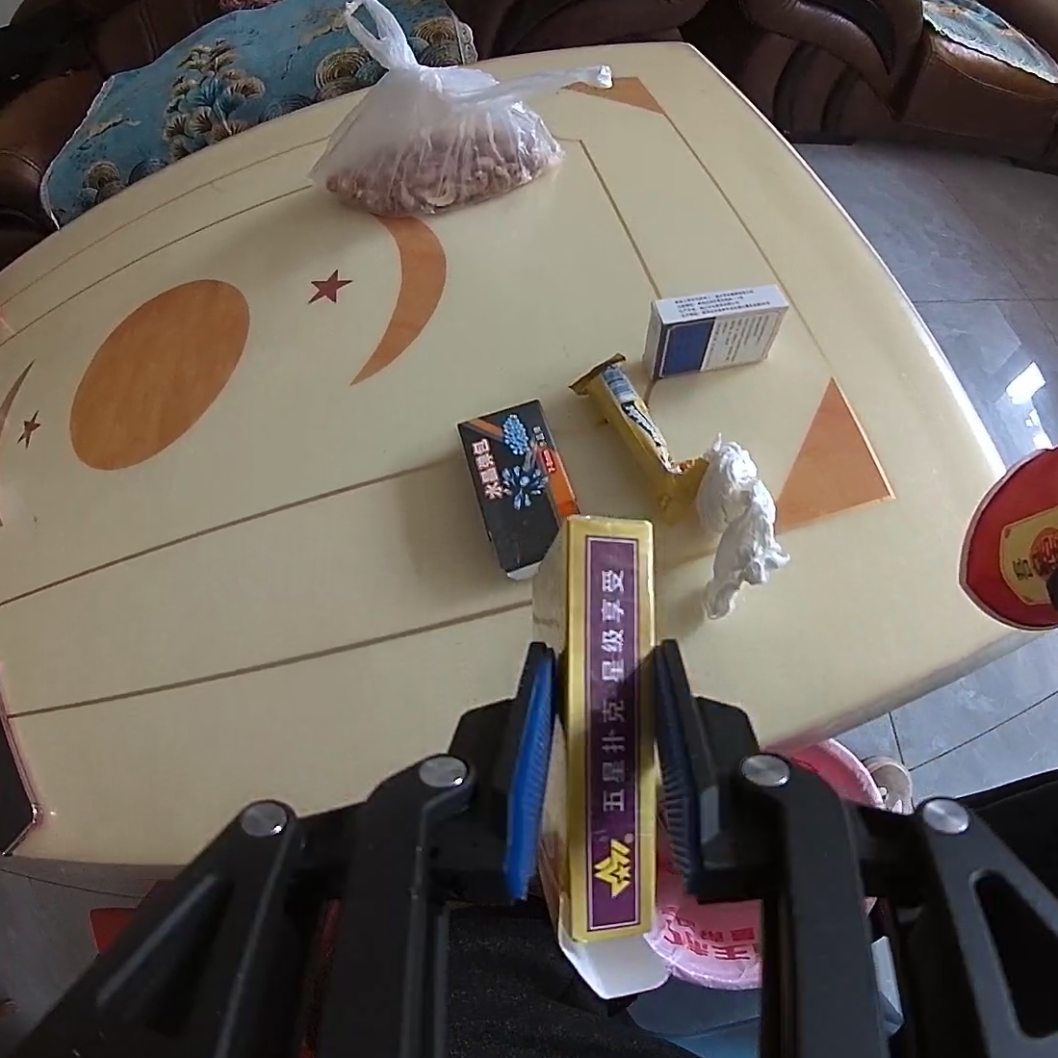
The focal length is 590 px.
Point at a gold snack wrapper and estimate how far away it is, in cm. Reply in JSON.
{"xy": [672, 482], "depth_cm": 33.0}
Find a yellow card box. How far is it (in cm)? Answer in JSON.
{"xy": [592, 590], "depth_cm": 11.8}
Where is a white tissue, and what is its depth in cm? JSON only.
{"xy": [736, 508], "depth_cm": 30.8}
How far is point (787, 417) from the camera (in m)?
0.379
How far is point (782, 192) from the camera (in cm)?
47.2
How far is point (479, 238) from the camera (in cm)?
43.5
